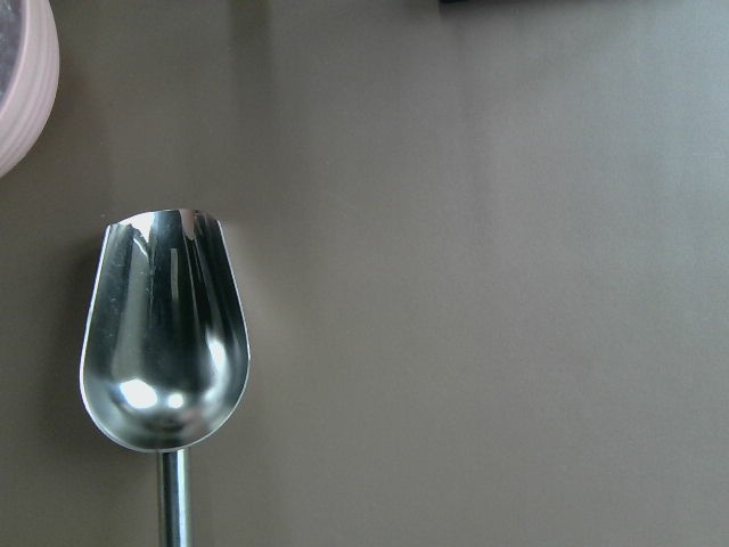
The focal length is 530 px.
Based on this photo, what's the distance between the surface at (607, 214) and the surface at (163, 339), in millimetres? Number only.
311

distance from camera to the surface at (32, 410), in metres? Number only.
0.344

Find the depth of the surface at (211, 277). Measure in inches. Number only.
13.0

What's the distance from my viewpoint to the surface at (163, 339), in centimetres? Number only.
32.6

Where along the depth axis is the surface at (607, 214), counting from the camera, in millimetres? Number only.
372

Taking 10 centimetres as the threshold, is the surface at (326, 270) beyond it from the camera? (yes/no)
yes

